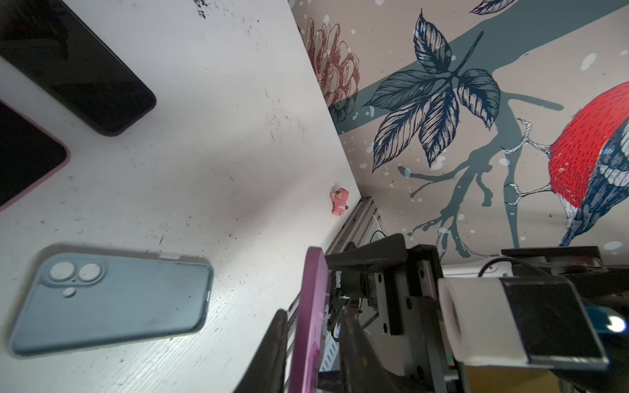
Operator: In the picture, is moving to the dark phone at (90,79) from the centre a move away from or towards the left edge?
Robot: towards
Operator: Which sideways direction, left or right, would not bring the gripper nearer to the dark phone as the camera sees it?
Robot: right
